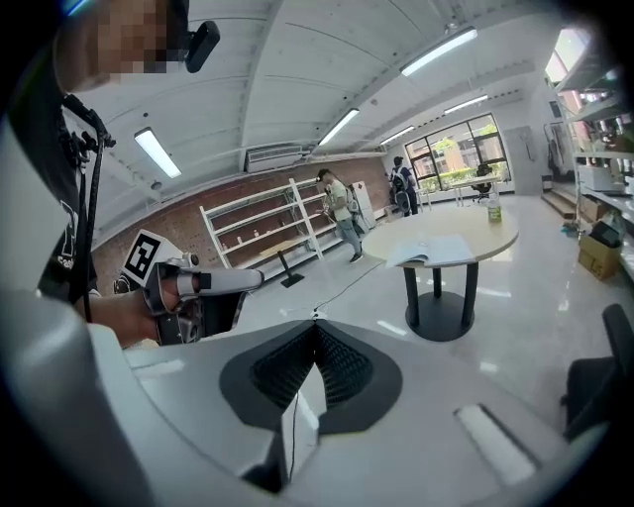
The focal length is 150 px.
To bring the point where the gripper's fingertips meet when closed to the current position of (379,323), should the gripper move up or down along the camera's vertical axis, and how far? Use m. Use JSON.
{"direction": "down", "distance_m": 0.606}

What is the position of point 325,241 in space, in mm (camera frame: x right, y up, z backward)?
(203, 212, -4270)

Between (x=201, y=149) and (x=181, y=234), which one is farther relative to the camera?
(x=181, y=234)

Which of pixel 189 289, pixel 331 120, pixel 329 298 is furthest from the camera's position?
pixel 331 120

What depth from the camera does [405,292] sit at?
4.589ft

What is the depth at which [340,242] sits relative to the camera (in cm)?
427.0

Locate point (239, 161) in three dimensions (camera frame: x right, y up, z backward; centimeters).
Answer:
(-171.4, 187.9, -276.2)

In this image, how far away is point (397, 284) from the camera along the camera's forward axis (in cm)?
157.3

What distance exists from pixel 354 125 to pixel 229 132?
289.2cm

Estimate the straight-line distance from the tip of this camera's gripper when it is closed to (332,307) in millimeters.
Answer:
1693

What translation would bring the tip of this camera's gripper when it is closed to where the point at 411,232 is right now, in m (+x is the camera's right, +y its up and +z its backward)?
(0.601, 0.157, -0.755)

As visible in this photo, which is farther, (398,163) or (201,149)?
(398,163)

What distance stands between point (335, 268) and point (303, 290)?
71.7cm

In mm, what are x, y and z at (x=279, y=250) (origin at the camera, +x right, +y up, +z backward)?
(-707, -29, -2696)

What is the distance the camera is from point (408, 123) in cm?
327.2

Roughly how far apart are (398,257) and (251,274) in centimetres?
57.9

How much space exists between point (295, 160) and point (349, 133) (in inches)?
65.75

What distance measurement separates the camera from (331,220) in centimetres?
437.1

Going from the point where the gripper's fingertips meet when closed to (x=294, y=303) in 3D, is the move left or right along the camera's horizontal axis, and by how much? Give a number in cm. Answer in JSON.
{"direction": "left", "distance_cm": 32.8}

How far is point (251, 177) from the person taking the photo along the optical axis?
3345 mm

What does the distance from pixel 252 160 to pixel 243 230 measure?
1.566 meters

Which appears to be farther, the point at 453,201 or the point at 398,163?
the point at 453,201

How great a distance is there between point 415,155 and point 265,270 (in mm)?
6527

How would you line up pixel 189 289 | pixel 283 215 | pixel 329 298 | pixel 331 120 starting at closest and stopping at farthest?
pixel 189 289, pixel 329 298, pixel 331 120, pixel 283 215

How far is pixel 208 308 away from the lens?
0.591ft

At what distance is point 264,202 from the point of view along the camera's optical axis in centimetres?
352.5

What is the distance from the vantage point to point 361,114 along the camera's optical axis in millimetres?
2634
